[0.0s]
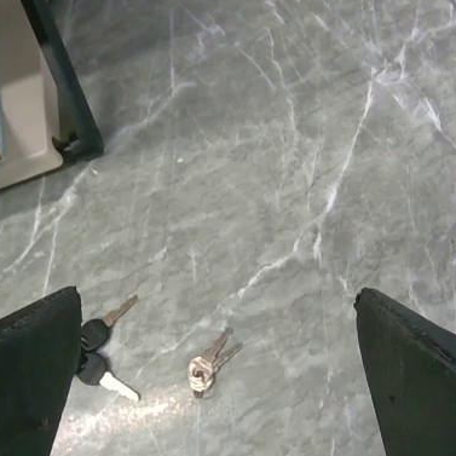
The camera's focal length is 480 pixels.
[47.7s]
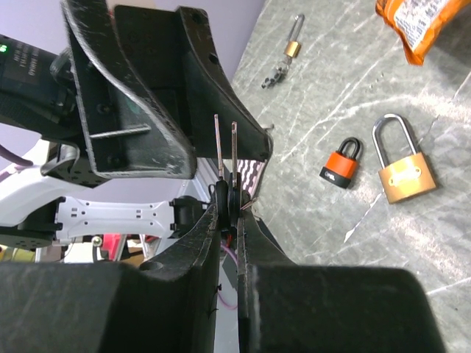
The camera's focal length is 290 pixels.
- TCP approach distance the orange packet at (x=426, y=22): 0.222 metres
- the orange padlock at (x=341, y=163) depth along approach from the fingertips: 0.197 metres
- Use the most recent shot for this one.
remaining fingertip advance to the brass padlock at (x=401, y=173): 0.143 metres
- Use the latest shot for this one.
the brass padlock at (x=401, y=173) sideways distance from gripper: Right by 0.197 metres
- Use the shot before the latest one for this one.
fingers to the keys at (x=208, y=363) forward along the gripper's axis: 0.068 metres
